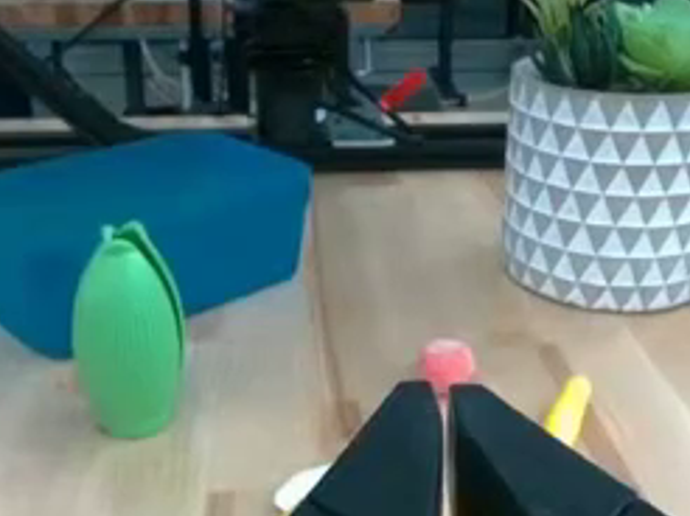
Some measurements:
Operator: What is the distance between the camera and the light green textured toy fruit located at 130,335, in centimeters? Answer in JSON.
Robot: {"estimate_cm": 38.0}
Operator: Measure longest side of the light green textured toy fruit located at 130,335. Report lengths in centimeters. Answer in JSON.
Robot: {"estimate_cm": 9.1}
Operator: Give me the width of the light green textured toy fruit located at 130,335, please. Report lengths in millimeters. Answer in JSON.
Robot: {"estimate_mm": 45}
